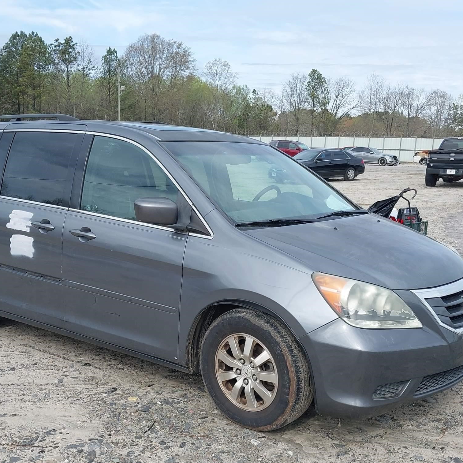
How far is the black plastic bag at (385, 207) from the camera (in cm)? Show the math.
Edge pixels: (366, 209), (399, 199)
Real size ≈ 36.2 cm
Apparent size = √((399 - 366)² + (209 - 199)²) = 34 px
Focal length ≈ 620 px
Distance = focal length × real size / apparent size = 620 × 36.2 / 34 = 660.1 cm
